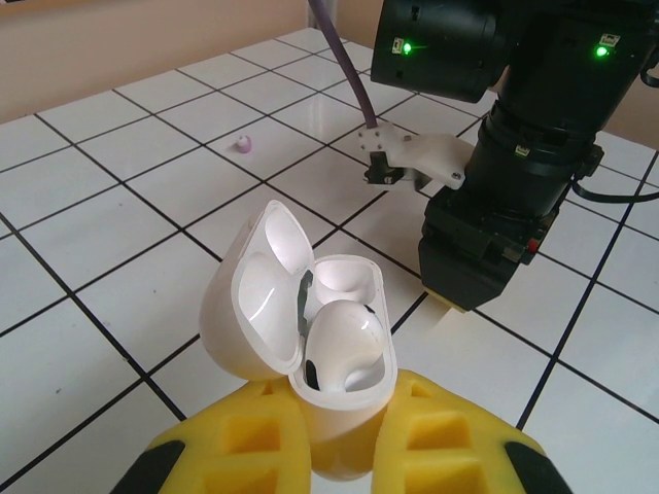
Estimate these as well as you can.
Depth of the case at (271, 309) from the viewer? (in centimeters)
About 8.1 centimetres

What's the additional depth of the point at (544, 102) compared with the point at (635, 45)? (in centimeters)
About 2.7 centimetres

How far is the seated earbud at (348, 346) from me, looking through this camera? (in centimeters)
About 7.5 centimetres

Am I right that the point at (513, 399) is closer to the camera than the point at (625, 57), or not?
No

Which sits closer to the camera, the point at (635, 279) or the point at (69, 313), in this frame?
The point at (69, 313)

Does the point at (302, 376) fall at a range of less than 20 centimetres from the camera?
Yes

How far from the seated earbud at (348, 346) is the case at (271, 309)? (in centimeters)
About 1.7 centimetres

